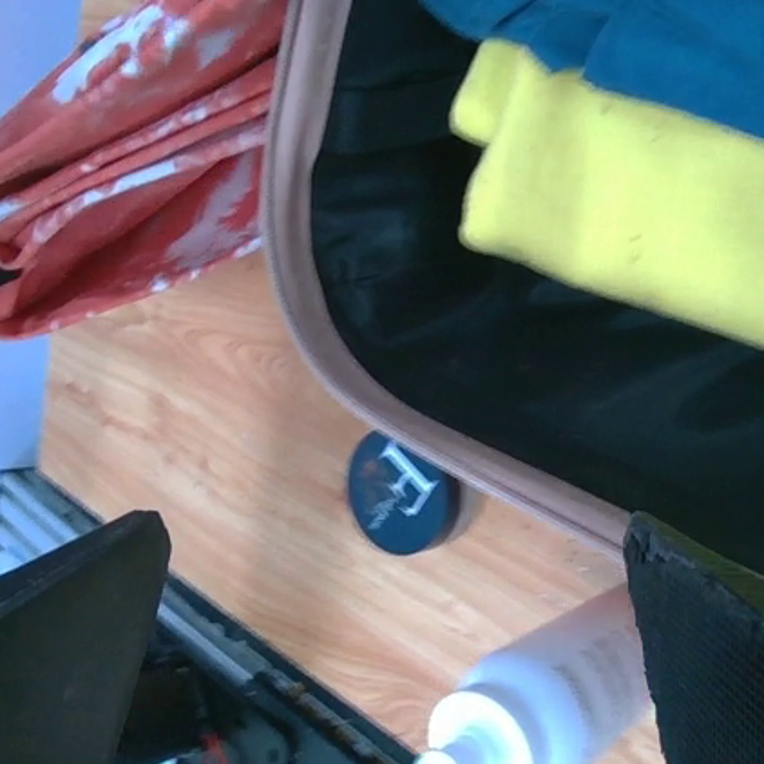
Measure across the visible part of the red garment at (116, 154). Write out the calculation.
Physical span ≈ 11.6 cm
Endpoints: (78, 50), (165, 288)
Span in the image = sqrt((165 - 78)^2 + (288 - 50)^2) = 253 px
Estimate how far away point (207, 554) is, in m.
0.52
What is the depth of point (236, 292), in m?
0.48
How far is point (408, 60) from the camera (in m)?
0.30
